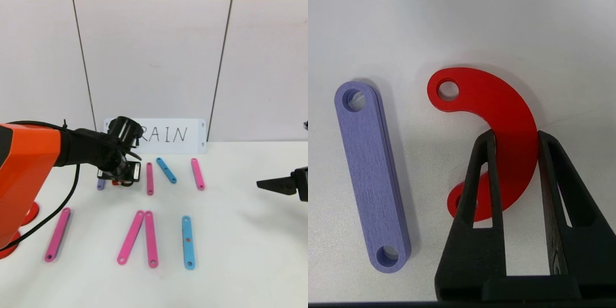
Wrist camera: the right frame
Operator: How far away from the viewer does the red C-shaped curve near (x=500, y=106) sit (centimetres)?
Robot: 12 cm.
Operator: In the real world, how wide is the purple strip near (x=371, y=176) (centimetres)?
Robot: 2 cm.
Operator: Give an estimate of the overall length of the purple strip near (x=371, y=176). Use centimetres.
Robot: 9 cm.
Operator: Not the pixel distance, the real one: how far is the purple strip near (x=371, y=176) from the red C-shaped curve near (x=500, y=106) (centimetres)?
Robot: 7 cm.
